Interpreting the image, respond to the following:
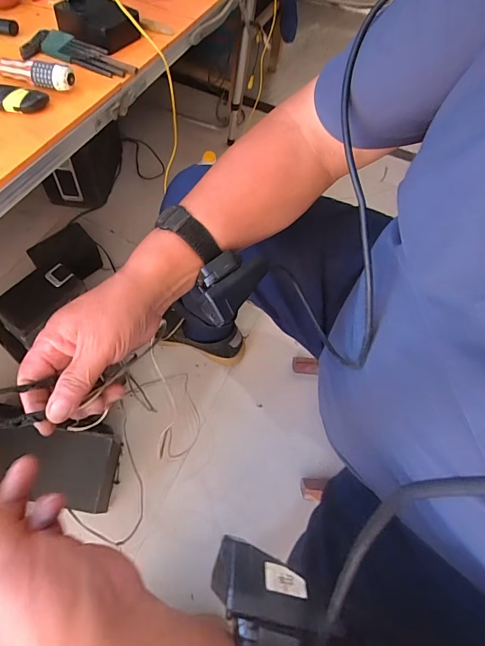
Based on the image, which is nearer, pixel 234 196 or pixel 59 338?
pixel 59 338

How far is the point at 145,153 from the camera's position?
3.360ft

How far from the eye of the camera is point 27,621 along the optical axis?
186 mm

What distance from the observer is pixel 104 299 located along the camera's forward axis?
0.902ft

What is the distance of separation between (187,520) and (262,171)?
644mm

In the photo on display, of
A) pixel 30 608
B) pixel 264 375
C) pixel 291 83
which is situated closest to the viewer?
pixel 30 608

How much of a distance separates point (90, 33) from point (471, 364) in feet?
1.955

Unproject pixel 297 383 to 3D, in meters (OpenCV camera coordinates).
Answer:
(0.104, 0.110, 0.867)

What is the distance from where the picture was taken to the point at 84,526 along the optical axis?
0.686 metres

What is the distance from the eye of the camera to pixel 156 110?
43.23 inches

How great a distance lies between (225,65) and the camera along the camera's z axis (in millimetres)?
1027

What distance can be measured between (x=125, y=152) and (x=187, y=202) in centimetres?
85.1

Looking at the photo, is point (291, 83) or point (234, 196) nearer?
point (234, 196)

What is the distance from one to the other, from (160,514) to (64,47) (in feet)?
2.574

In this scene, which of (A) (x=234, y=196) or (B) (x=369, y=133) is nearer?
(B) (x=369, y=133)

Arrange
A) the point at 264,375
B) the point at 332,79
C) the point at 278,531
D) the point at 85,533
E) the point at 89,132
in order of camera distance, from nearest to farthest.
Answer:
the point at 332,79 → the point at 89,132 → the point at 85,533 → the point at 278,531 → the point at 264,375

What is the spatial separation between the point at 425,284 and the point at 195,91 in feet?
4.074

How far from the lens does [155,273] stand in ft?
0.955

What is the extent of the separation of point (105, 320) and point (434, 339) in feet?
0.702

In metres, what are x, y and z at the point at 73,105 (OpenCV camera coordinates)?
(-0.221, -0.284, 0.403)

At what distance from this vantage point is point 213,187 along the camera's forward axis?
309 millimetres

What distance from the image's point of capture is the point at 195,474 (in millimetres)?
766

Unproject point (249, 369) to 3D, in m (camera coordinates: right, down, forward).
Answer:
(0.001, 0.086, 0.858)
